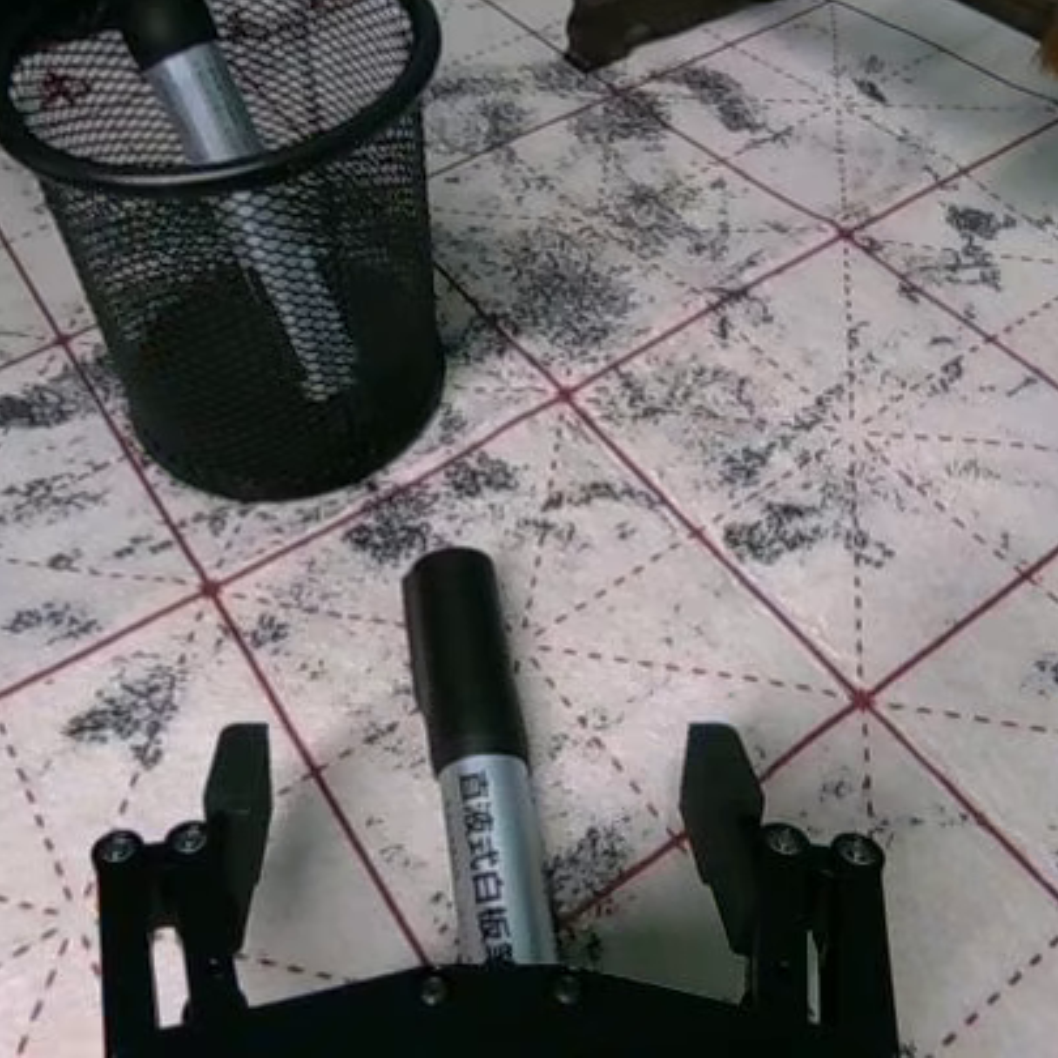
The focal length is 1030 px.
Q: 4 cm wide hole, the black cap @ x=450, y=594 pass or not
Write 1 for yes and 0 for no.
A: 1
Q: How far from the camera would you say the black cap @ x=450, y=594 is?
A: Roughly 8.3 in from the viewpoint.
